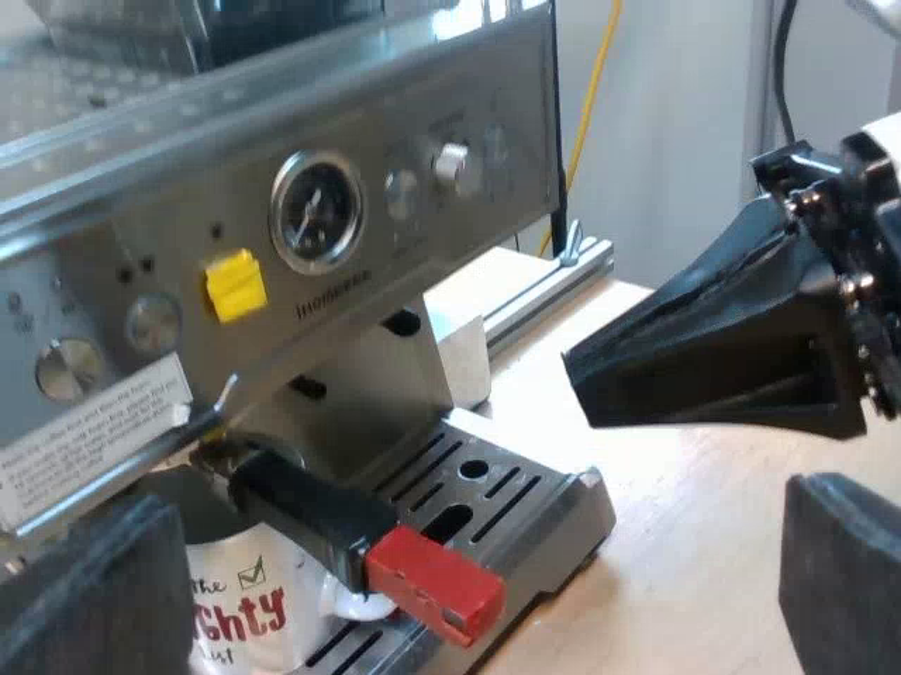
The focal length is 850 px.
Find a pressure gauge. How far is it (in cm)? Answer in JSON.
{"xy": [317, 197], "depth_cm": 31.3}
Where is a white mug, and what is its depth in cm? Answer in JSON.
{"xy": [268, 601], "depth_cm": 39.0}
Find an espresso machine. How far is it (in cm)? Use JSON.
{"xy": [230, 228], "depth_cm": 28.5}
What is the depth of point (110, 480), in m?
0.277
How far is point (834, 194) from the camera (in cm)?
23.1
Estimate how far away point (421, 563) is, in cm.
28.2
